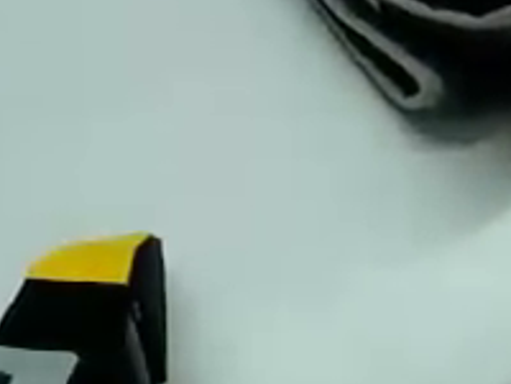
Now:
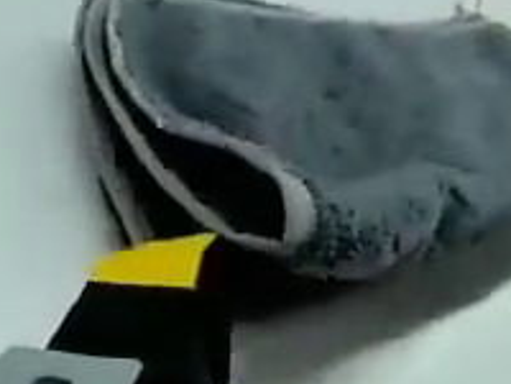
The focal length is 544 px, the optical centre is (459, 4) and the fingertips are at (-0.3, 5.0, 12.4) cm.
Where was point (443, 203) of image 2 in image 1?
out of view
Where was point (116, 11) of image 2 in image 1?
out of view
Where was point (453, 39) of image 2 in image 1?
out of view
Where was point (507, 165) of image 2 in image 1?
out of view
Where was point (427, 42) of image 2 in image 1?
out of view
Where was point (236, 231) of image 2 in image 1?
[476, 17]
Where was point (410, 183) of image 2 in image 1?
out of view
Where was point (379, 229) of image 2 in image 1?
out of view
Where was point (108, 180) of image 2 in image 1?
[356, 26]
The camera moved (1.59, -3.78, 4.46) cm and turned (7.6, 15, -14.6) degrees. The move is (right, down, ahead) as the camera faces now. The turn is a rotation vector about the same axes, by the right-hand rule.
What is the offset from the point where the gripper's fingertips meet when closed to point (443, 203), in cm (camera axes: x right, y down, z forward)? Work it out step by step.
In image 1: out of view, so can't triangulate
Estimated depth ≈ 18.0 cm
Right of the camera ≈ -0.5 cm
Down from the camera ≈ 6.9 cm
From the fingertips = (right, down, depth) - fingertips = (-0.5, 6.9, 18.0) - (-0.3, 5.0, 12.4) = (-0.2, 1.9, 5.6) cm
If I closed now, would that point be between the fingertips? no
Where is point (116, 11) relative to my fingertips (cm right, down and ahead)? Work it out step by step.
In image 1: out of view, so can't triangulate
Estimated depth ≈ 17.5 cm
Right of the camera ≈ -12.9 cm
Down from the camera ≈ 0.3 cm
From the fingertips = (right, down, depth) - fingertips = (-12.9, 0.3, 17.5) - (-0.3, 5.0, 12.4) = (-12.6, -4.7, 5.1) cm
If I closed now, would that point be between the fingertips? no
